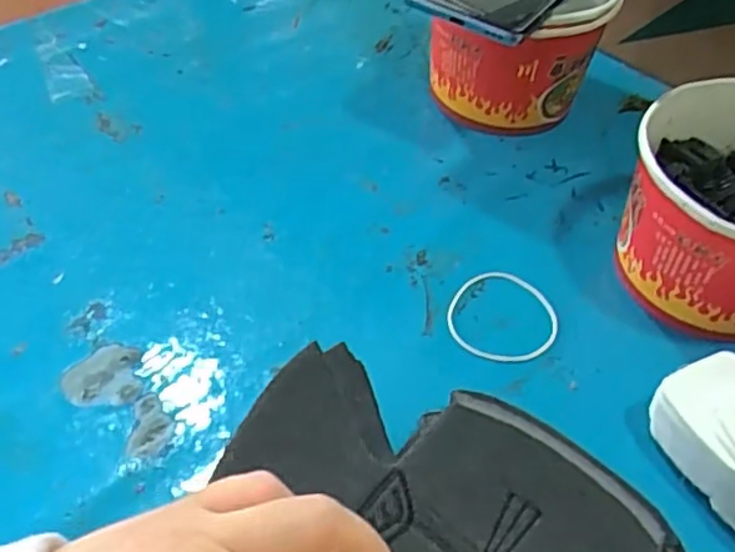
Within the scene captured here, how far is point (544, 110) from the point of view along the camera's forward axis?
0.472 m

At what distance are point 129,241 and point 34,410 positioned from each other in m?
0.109

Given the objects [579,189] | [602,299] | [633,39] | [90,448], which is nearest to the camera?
[90,448]

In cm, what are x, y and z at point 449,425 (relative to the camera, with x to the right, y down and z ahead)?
(3.0, 5.5, 27.6)

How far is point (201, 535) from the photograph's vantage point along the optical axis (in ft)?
0.653

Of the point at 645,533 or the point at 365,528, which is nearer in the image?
the point at 365,528

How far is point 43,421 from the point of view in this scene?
13.01 inches

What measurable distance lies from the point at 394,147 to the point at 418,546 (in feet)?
0.934

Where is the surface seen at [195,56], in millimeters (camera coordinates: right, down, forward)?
(-119, -152, 520)

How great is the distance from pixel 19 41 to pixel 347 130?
0.244 m

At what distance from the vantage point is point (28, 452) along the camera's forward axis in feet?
1.049

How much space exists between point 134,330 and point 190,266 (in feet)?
0.165

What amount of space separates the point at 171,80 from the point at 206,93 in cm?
2.8

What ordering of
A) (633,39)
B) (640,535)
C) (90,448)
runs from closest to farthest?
(640,535) → (90,448) → (633,39)

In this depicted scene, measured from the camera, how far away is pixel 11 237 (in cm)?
40.1

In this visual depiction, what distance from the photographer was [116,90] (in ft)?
1.634

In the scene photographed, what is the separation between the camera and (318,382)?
0.287 metres

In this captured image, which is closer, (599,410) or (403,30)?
(599,410)

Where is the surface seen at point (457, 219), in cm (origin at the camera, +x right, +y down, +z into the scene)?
(5.2, -3.3, 43.6)

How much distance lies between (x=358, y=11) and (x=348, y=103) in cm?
11.0

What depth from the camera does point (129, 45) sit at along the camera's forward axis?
0.532m

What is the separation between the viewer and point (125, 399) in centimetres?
34.1
